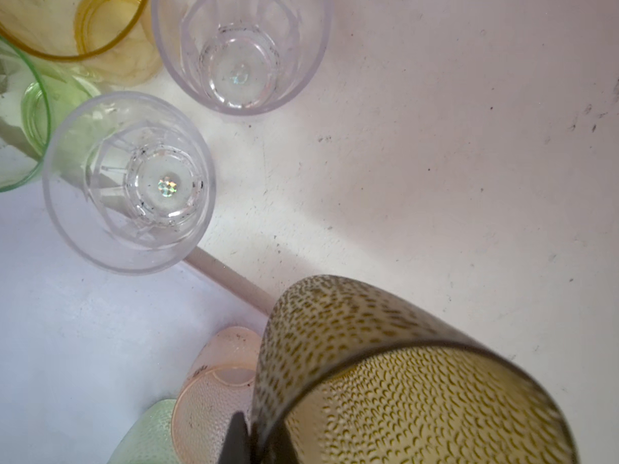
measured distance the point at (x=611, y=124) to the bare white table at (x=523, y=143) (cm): 7
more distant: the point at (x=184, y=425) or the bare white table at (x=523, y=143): bare white table at (x=523, y=143)
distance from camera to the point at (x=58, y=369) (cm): 24
